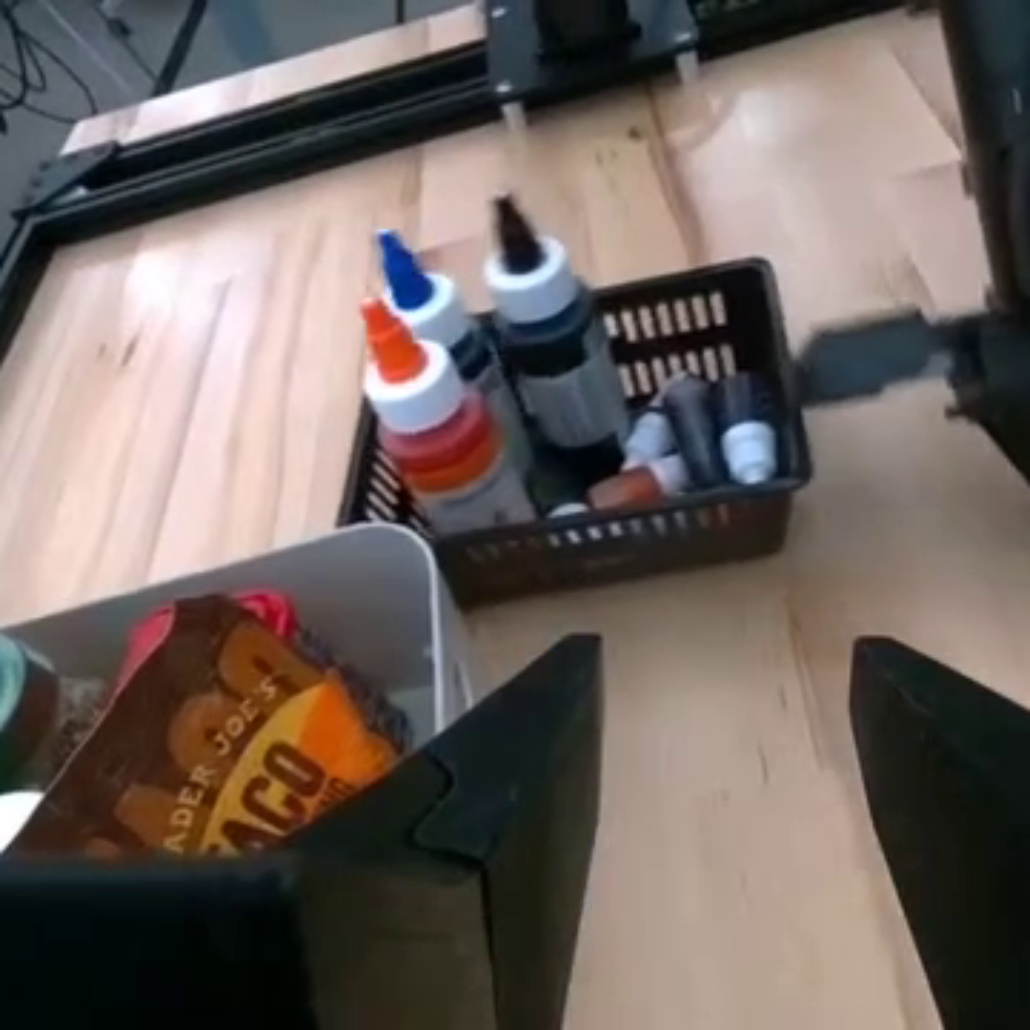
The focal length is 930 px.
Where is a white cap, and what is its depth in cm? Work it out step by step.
Pixel: (536, 296)
Edges: (492, 297), (569, 266)
Size in pixels = √((569 − 492)² + (297 − 266)²) = 83 px
Actual size ≈ 2.7 cm
Distance from the camera = focal length × actual size ÷ size in pixels = 930 × 2.7 ÷ 83 = 30.3 cm
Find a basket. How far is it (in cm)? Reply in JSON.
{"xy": [693, 319], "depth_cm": 35.1}
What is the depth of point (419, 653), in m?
0.297
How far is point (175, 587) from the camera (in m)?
0.264
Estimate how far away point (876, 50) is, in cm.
52.0
